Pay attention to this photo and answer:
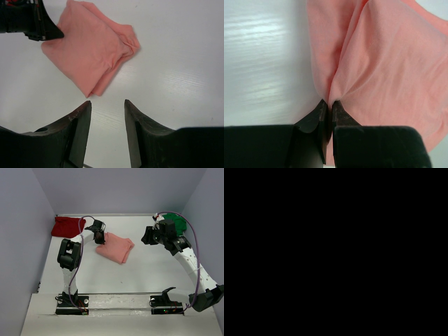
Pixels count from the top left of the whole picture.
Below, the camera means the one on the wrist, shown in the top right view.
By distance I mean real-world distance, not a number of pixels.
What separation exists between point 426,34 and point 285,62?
154 millimetres

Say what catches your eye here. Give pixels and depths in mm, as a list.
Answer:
- cloth (381, 70): 142 mm

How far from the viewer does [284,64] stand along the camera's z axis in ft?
0.46

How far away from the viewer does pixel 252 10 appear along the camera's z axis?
0.12 m

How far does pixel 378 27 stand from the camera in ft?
0.40

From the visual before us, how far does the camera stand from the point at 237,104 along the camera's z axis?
0.14 metres

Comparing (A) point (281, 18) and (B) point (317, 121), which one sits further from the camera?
(A) point (281, 18)

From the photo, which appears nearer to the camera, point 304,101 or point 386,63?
point 386,63

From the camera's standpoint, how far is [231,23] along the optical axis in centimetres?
11.6

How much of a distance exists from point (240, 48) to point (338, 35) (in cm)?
9.0

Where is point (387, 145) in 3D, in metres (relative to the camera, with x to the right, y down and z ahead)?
(0.012, 0.014, 0.031)

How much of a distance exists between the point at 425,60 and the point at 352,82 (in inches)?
3.92

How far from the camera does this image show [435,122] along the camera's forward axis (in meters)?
0.21

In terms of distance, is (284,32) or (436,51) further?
(436,51)

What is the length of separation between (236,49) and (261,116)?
7.5cm

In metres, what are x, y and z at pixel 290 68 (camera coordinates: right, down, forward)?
(-0.049, -0.018, 0.143)

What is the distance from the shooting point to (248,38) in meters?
0.12

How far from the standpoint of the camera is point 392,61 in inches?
5.65
